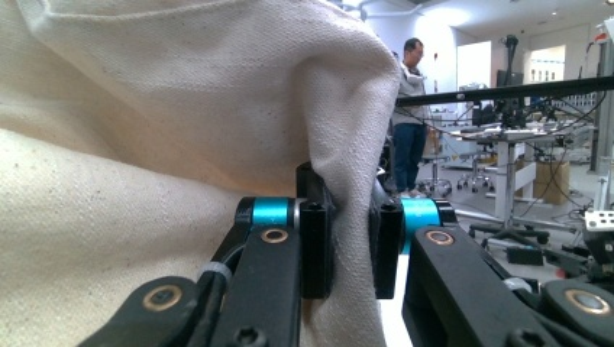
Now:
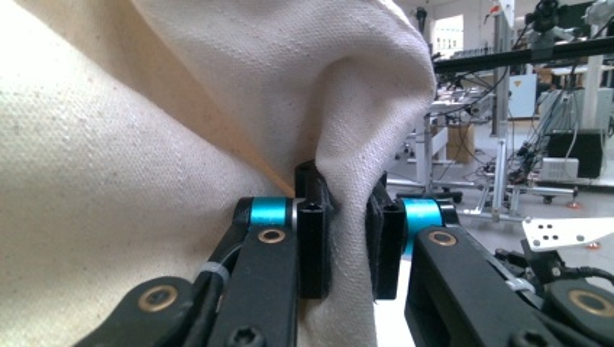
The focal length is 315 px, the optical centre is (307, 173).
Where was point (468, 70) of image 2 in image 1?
[553, 94]
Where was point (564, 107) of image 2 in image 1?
out of view
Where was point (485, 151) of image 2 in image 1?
[584, 193]
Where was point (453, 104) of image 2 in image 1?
[542, 134]
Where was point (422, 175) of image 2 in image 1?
[501, 210]
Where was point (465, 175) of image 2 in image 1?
[555, 216]
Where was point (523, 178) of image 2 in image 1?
out of view
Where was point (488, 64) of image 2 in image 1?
[580, 88]
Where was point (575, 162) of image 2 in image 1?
out of view
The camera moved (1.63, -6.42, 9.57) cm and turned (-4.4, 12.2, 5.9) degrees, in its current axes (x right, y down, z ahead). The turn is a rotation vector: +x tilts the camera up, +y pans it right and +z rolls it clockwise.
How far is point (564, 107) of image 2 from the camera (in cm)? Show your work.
Same point in image 1: out of view, so can't triangulate
Depth ≈ 260.4 cm
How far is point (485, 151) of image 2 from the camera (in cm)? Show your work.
Same point in image 1: (584, 193)
Lens distortion: small
With the camera's turn undone = (584, 193) rotated by (4.4, -12.2, -5.9) degrees = (482, 146)
Parallax in y = 146 - 151 = -5 px, too small to triangulate
Depth ≈ 358.5 cm
